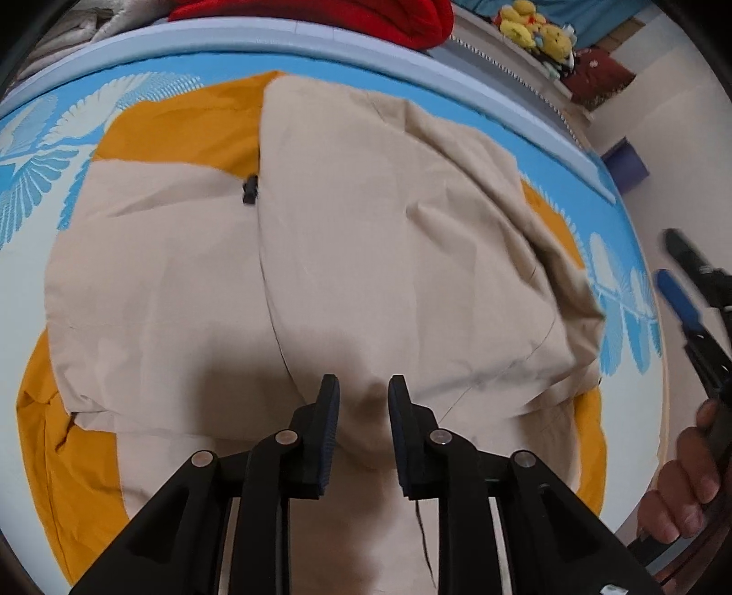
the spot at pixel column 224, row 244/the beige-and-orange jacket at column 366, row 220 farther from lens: the beige-and-orange jacket at column 366, row 220
